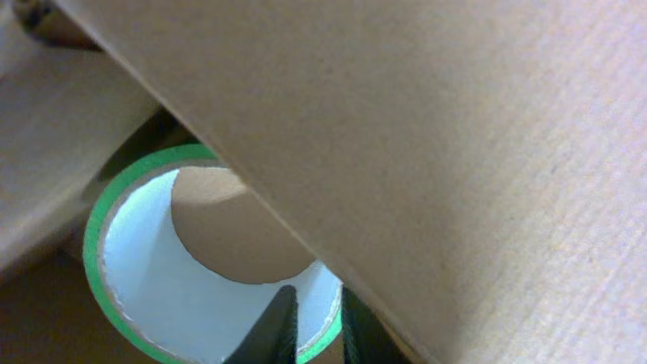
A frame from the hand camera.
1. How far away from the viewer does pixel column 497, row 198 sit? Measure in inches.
about 2.4 in
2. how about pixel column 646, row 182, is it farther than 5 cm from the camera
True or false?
true
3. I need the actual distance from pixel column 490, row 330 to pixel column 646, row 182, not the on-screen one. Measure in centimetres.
about 4.4 cm
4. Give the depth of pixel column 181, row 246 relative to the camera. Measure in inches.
about 6.1 in
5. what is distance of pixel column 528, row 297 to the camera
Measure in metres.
about 0.063 m
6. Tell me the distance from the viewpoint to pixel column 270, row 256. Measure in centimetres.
about 15.8 cm
